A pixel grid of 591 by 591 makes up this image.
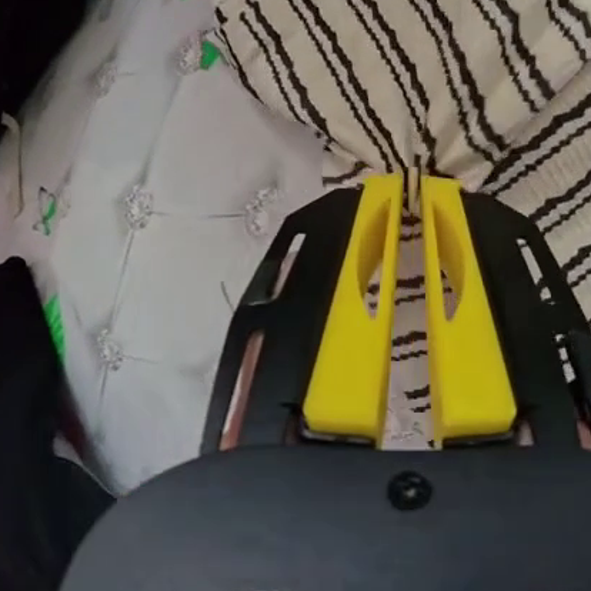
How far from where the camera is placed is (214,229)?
255 mm

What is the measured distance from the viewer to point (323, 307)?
0.280 ft

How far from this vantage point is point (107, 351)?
326 millimetres

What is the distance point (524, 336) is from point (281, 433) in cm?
4.9

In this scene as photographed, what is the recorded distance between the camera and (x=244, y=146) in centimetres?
23.9

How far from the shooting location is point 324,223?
10.2 centimetres

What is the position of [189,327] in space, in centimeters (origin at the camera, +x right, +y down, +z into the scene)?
(-7.1, 2.3, 27.4)

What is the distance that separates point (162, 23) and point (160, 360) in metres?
0.257

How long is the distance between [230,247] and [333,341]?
18.0 cm

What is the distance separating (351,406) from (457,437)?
0.019m

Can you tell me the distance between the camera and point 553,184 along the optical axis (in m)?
0.149

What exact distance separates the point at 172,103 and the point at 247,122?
76 millimetres

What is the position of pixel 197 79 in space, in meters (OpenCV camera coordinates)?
(-0.077, -0.144, 0.257)

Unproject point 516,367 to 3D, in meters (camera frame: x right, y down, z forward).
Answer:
(0.039, 0.015, 0.068)

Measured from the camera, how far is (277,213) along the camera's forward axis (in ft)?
0.755

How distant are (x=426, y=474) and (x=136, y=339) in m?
0.284

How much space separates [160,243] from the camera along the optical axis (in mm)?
281

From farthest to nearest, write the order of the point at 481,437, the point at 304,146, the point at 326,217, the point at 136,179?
the point at 136,179, the point at 304,146, the point at 326,217, the point at 481,437

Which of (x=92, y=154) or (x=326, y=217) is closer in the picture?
(x=326, y=217)

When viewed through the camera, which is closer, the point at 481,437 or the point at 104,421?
the point at 481,437

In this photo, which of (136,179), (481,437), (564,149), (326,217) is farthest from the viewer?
(136,179)

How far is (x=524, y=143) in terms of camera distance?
0.486 ft

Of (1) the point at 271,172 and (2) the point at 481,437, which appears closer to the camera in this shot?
(2) the point at 481,437
